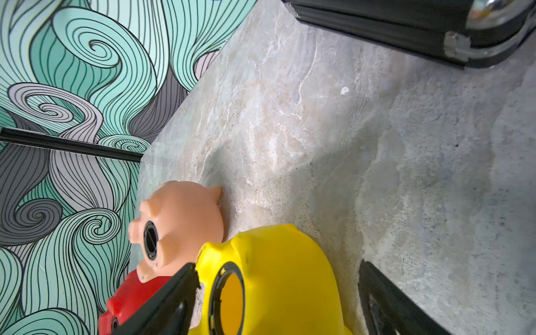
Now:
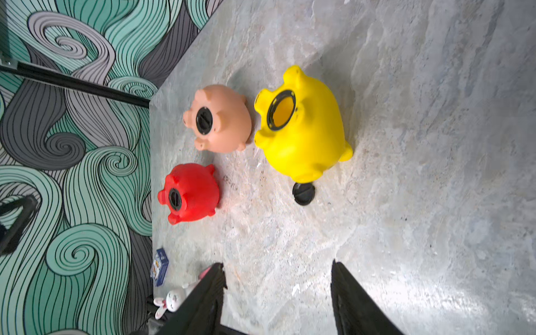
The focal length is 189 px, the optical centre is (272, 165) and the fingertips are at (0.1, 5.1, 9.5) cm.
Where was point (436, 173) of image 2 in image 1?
out of view
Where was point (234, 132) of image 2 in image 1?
[190, 256]
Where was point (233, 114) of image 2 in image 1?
[190, 232]
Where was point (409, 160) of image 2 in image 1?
out of view
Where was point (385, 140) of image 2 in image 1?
out of view
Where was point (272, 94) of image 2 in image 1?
[219, 258]
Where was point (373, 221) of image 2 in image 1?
out of view
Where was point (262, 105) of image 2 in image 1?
[205, 272]
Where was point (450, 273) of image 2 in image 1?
out of view
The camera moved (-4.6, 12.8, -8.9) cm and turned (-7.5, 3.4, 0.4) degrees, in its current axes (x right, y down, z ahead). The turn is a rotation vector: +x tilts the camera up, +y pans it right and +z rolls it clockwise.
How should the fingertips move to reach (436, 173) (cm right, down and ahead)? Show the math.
Same point in image 1: out of view, so can't triangulate
Estimated depth ≈ 19.8 cm
Right of the camera = (x - centre x) · depth / focal length = (436 - 272) · 19.8 / 189 = 17.2 cm
Down from the camera = (y - centre y) · depth / focal length = (173 - 165) · 19.8 / 189 = 0.8 cm
From the fingertips = (right, down, depth) - fingertips = (17.2, 0.8, 19.8) - (0.1, 5.1, 9.5) = (17.1, -4.3, 10.3) cm
Between the fingers? no
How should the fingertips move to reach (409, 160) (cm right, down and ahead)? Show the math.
Same point in image 1: out of view, so can't triangulate
Estimated depth ≈ 21.3 cm
Right of the camera = (x - centre x) · depth / focal length = (409 - 272) · 21.3 / 189 = 15.4 cm
Down from the camera = (y - centre y) · depth / focal length = (160 - 165) · 21.3 / 189 = -0.6 cm
From the fingertips = (right, down, depth) - fingertips = (15.4, -0.6, 21.3) - (0.1, 5.1, 9.5) = (15.3, -5.7, 11.8) cm
Between the fingers? no
